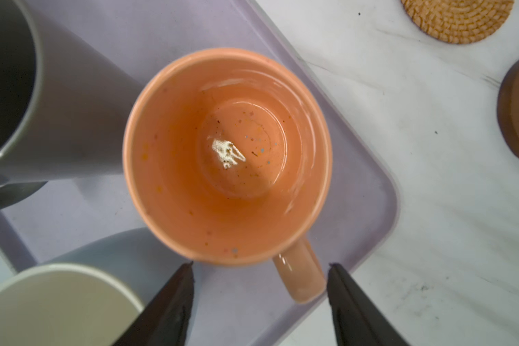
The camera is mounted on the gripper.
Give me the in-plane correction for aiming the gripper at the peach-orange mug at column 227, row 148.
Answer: left: 2.5 centimetres; up: 1.3 centimetres
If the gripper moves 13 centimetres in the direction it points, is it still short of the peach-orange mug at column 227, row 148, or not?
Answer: nope
